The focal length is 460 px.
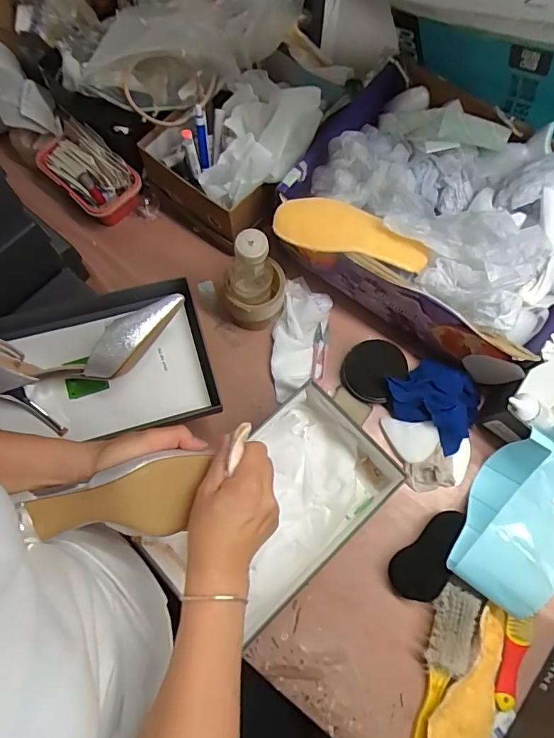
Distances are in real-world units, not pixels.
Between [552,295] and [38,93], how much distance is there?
826 mm

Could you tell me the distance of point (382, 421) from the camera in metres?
0.677

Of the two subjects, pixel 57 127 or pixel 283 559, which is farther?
pixel 57 127

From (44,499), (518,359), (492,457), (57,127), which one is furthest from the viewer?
(57,127)

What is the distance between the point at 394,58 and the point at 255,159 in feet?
0.886

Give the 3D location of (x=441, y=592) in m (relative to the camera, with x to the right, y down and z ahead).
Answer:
(0.208, 0.284, 0.590)

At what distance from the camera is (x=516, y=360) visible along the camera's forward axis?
57.5 centimetres

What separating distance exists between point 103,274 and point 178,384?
27.2cm

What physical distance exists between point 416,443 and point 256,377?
250 mm

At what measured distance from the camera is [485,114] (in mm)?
668

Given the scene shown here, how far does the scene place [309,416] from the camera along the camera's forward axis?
25.78 inches

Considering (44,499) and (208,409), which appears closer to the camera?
(44,499)

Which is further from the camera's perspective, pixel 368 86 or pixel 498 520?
pixel 368 86

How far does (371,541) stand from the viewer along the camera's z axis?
24.89 inches

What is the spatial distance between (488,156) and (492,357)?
30.2 cm

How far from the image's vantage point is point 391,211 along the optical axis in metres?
0.621

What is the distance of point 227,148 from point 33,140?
35.1cm

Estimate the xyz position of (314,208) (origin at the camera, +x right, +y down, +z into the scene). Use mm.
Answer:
(48, -209, 605)

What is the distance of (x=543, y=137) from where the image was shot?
642mm

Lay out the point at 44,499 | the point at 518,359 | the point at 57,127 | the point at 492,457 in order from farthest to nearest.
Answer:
the point at 57,127 > the point at 492,457 > the point at 518,359 > the point at 44,499

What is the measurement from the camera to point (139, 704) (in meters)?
0.411

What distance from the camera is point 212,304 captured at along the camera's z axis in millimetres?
725

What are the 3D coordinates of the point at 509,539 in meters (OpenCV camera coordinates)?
(0.286, 0.209, 0.570)
